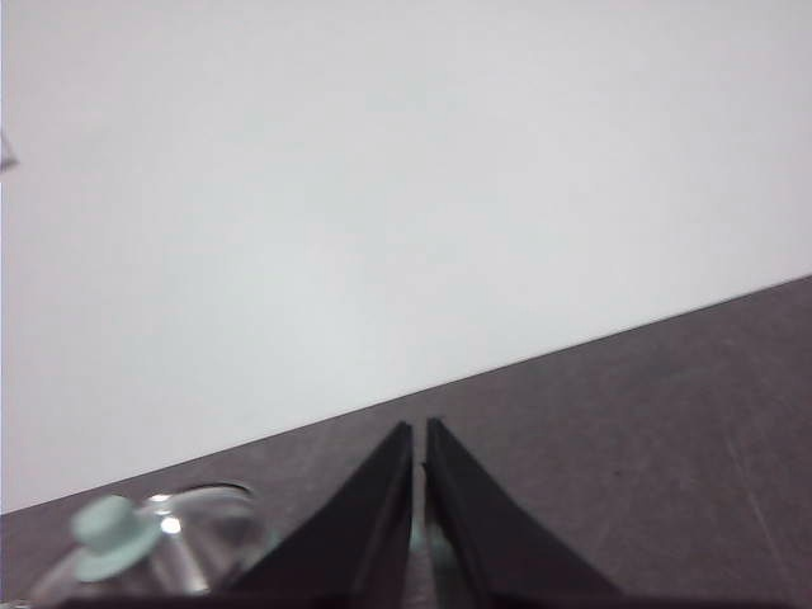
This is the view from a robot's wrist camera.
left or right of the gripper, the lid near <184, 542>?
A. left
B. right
A
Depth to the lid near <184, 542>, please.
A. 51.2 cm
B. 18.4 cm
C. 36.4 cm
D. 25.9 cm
C
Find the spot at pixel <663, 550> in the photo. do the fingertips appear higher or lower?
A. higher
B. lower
A
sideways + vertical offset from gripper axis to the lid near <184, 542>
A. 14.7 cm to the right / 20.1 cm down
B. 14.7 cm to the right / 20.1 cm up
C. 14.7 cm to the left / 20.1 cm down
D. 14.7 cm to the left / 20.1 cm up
C
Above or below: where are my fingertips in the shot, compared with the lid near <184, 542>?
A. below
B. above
B
